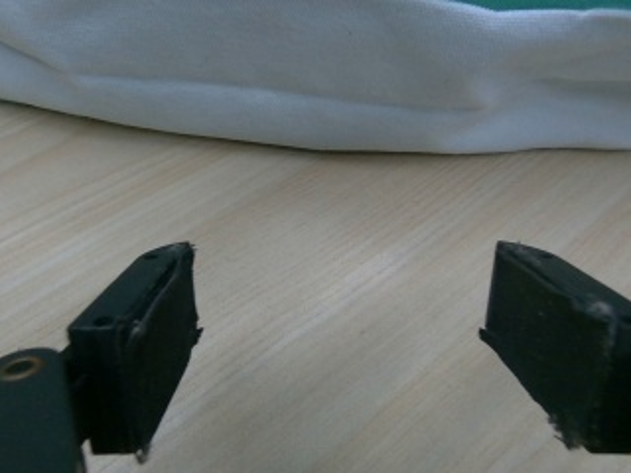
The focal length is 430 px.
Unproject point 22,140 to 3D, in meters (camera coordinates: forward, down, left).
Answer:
(0.163, -0.037, 0.114)

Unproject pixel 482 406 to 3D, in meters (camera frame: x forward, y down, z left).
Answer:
(0.121, 0.048, -0.047)

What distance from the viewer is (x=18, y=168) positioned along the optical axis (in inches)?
6.18

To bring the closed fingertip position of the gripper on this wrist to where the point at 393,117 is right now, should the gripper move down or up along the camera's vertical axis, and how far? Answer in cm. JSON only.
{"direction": "up", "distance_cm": 5.2}

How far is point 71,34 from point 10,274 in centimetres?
8.6

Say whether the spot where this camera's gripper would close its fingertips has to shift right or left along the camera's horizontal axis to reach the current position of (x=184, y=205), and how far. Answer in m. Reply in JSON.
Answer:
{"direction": "left", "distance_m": 0.054}

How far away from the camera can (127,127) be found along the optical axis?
168mm

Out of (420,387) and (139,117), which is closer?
(420,387)

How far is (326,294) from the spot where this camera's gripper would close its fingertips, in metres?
0.025

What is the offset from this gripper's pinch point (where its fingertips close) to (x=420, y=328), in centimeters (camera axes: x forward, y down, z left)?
(1.8, 2.1, -2.5)

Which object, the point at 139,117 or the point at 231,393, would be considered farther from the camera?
the point at 139,117

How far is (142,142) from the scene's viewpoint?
163mm

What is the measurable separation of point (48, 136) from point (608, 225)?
0.691 feet

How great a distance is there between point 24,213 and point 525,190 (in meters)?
0.179

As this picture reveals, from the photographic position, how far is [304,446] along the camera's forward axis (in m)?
0.115

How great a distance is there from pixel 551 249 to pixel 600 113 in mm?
61

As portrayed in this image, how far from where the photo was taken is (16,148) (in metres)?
0.161

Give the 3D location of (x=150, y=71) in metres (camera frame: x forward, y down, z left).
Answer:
(0.155, -0.060, 0.060)

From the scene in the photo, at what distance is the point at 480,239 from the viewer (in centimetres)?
14.7

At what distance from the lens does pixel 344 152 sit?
16.4 centimetres

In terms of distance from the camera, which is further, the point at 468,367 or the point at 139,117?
the point at 139,117

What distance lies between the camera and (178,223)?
14.6cm

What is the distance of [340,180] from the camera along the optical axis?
0.157 meters

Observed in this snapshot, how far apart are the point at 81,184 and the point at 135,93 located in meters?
0.039

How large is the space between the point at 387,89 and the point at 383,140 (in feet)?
0.060
